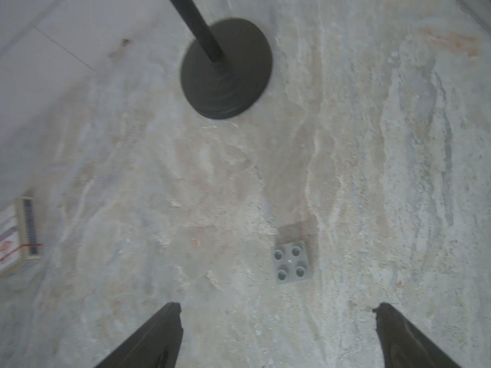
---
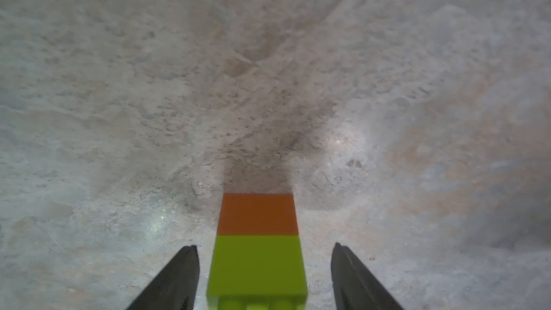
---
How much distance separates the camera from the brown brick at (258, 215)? 8.9 centimeters, roughly.
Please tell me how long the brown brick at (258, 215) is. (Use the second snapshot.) I make the brown brick at (258, 215) about 3.0 centimeters.
